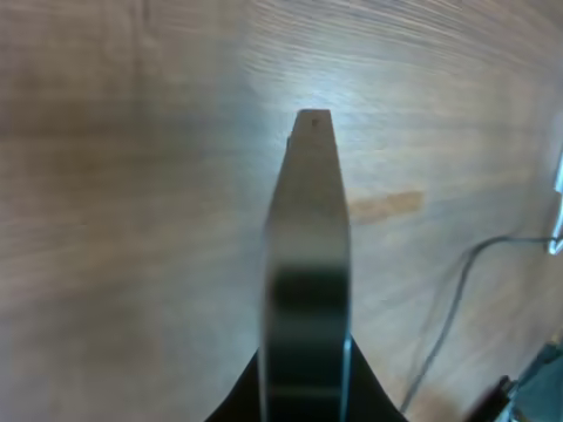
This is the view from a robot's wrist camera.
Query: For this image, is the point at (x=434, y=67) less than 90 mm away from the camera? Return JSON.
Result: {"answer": false}
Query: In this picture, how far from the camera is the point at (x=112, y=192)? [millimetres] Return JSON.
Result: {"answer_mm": 128}
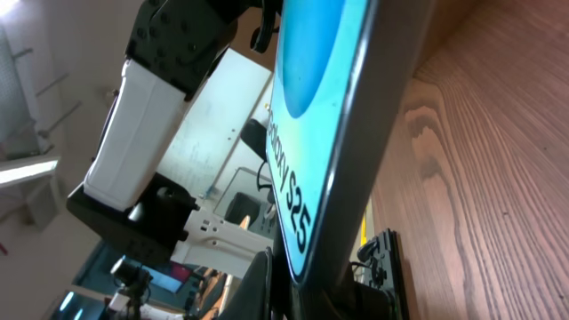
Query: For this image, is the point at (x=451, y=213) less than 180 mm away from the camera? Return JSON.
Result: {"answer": false}
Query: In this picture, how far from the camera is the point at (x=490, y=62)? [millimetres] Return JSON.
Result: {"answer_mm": 500}
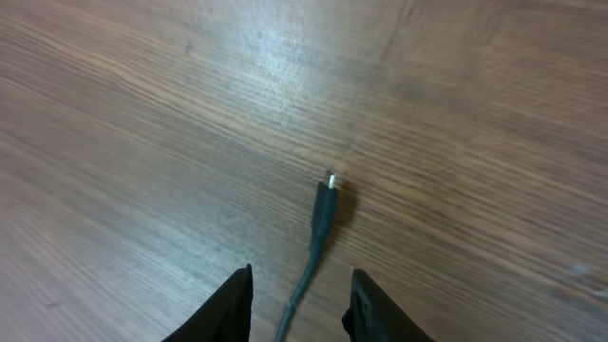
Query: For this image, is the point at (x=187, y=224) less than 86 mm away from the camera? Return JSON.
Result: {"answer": false}
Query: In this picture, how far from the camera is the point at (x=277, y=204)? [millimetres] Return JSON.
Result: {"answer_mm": 161}
